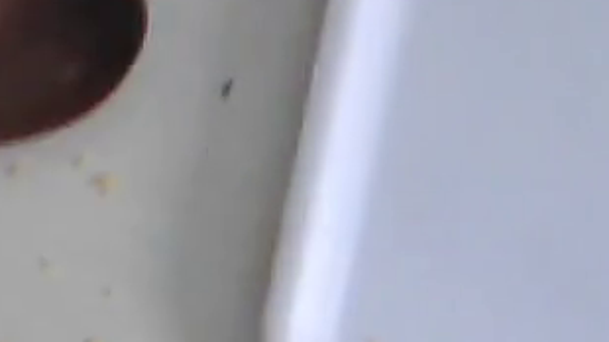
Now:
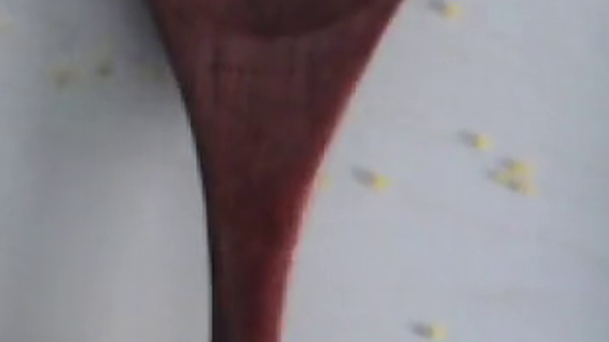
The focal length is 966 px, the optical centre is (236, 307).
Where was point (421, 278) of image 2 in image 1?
[45, 234]
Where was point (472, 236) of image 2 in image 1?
[77, 215]
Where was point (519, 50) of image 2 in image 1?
[111, 115]
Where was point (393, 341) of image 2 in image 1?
[25, 268]
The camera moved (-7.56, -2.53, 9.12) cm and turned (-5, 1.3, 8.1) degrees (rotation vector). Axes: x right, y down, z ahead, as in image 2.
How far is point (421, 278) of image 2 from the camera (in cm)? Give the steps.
Same point in image 1: (45, 234)
Lens distortion: small
With the camera's turn undone = (45, 234) rotated by (5, -1.3, -8.1) degrees = (6, 178)
Parallax in x = 6 - 421 = -415 px
Pixels from centre = 6 - 236 = -230 px
Depth = (focal length * move right - pixels from centre * move ahead) / parallax = (966 * (-7.56) - (-230) * 9.12) / (-415) = (-7302.96 - (-2097.6)) / (-415) = -5205.36 / (-415) = 12.5 cm
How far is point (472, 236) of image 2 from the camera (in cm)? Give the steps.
Same point in image 1: (77, 215)
Lens distortion: small
With the camera's turn undone = (77, 215) rotated by (5, -1.3, -8.1) degrees = (35, 154)
Parallax in x = 35 - 472 = -437 px
Pixels from centre = 35 - 236 = -201 px
Depth = (focal length * move right - pixels from centre * move ahead) / parallax = (966 * (-7.56) - (-201) * 9.12) / (-437) = (-7302.96 - (-1833.12)) / (-437) = -5469.84 / (-437) = 12.5 cm
